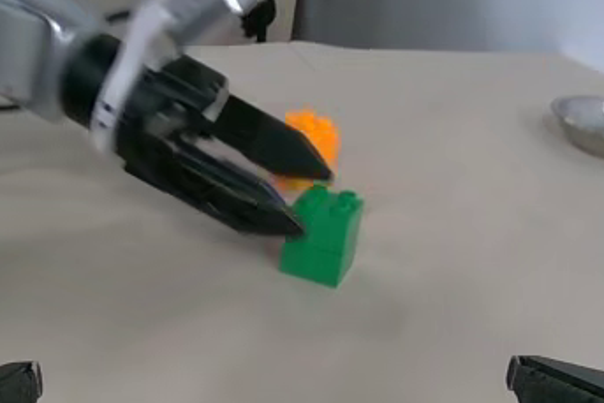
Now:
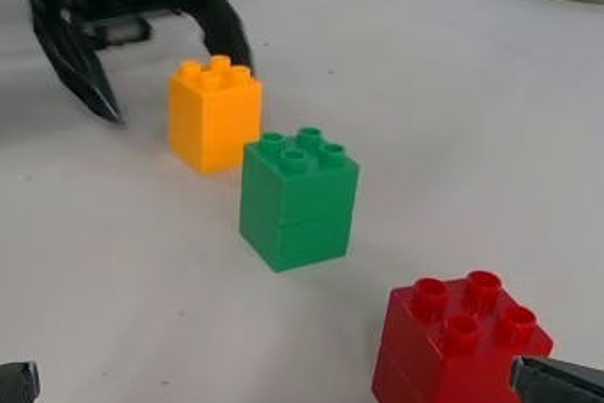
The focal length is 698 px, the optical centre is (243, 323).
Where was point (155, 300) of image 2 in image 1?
out of view
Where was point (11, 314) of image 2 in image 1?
out of view
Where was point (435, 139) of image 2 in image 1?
[426, 349]
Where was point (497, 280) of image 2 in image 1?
out of view
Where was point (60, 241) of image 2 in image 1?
out of view
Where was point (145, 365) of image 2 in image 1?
out of view
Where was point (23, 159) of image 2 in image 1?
out of view
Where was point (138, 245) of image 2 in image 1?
out of view
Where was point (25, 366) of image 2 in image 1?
on the gripper
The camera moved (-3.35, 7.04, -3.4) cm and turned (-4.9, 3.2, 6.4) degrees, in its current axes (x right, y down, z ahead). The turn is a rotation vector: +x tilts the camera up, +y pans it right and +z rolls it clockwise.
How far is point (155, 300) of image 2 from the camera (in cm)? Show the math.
In image 1: out of view, so can't triangulate
Depth ≈ 24.2 cm
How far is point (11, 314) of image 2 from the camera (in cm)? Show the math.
In image 1: out of view, so can't triangulate
Depth ≈ 23.3 cm
